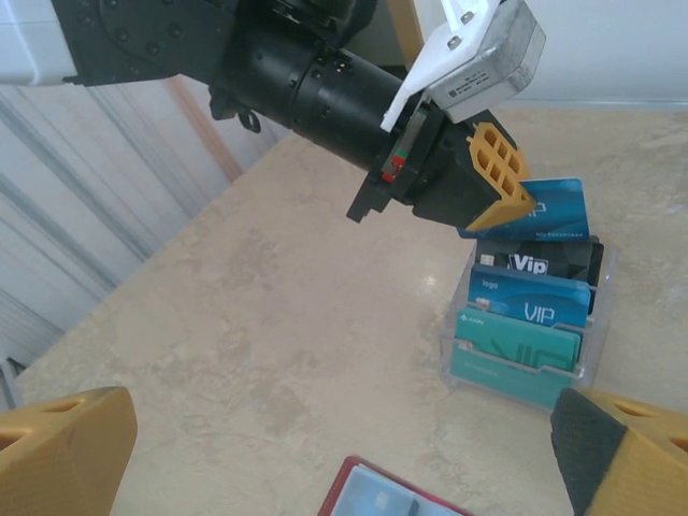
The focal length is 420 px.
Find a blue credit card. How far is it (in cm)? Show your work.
Location: (543, 300)
Endpoints: (469, 288), (588, 307)
Apparent size = sqrt((588 - 469)^2 + (307 - 288)^2) = 121 px
Actual size: about 8.6 cm
Depth = focal length * actual size / apparent size = 420 * 8.6 / 121 = 29.9 cm
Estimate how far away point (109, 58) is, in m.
0.202
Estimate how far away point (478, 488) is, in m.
0.292
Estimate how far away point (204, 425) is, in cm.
41.9
